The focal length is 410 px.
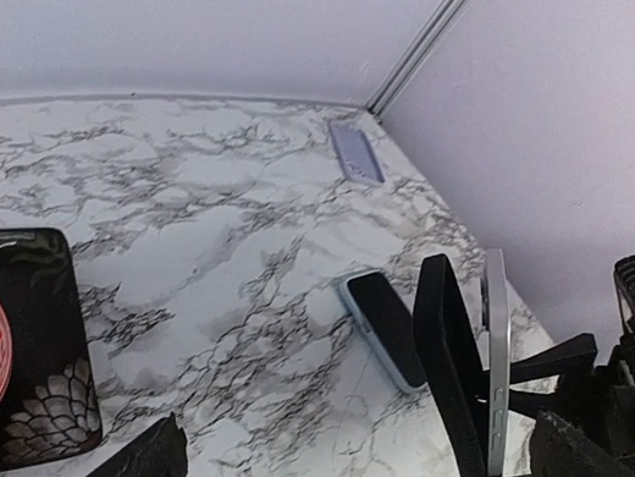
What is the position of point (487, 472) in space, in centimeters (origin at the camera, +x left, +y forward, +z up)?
(-7.3, 15.2, -10.5)

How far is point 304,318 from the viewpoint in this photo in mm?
425

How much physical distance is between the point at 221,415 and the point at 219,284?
0.435 feet

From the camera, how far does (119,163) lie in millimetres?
431

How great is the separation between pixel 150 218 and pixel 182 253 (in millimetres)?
53

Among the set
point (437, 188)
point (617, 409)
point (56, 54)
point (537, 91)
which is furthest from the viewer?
point (437, 188)

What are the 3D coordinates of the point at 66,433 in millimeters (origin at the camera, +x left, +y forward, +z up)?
(178, 232, -135)

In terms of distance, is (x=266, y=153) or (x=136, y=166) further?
(x=266, y=153)

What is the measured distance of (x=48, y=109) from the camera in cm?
42.1

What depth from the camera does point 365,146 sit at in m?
0.727

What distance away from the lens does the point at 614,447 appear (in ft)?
0.485

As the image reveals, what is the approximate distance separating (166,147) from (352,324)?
1.017 ft

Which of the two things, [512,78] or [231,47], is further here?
[512,78]

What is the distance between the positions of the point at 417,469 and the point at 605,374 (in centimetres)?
23.6

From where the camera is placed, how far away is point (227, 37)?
0.556 meters

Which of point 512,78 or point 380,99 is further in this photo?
point 380,99

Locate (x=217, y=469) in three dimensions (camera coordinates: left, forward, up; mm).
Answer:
(81, 285, -180)

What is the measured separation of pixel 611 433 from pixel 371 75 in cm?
79.2

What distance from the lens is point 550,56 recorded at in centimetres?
61.8

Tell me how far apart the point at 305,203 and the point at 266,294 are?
6.49 inches

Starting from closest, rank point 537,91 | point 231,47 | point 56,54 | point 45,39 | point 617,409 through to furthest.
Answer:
1. point 617,409
2. point 45,39
3. point 56,54
4. point 231,47
5. point 537,91

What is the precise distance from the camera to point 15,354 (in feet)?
0.821

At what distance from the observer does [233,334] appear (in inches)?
14.72
